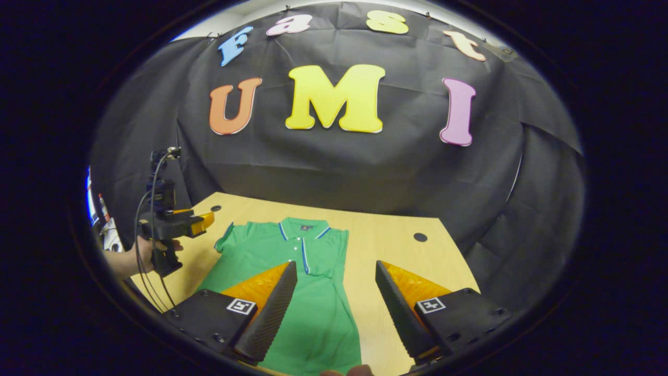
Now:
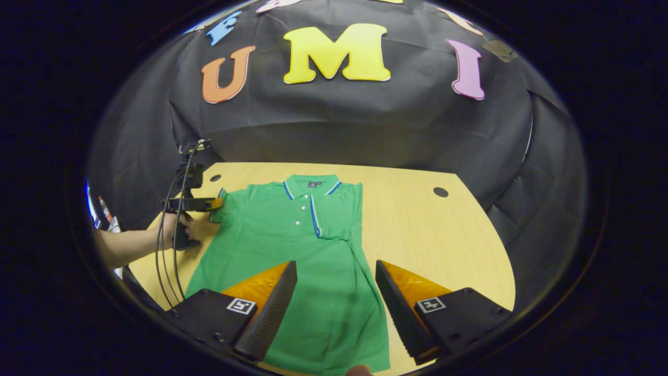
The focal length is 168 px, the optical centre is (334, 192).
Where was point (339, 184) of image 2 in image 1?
[328, 229]
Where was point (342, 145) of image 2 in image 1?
[334, 192]
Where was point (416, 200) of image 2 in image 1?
[396, 244]
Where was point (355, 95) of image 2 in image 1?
[348, 146]
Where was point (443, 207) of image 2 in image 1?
[420, 251]
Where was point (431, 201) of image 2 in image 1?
[410, 246]
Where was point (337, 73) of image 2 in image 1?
[334, 123]
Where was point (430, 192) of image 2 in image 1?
[411, 237]
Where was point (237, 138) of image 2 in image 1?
[239, 174]
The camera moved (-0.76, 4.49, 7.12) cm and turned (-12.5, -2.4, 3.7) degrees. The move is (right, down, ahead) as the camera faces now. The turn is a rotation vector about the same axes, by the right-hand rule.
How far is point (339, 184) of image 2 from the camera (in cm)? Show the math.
Match in image 1: (328, 229)
Lens distortion: small
With the camera's turn undone = (328, 229) rotated by (12.5, 2.4, -3.7) degrees = (336, 192)
Disparity in y = 192 − 184 = 8 px, too small to triangulate
Depth by eye ≈ 50.9 cm
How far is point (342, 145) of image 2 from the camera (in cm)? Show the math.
Match in image 1: (334, 192)
Lens distortion: too large to triangulate
Depth by eye ≈ 56.9 cm
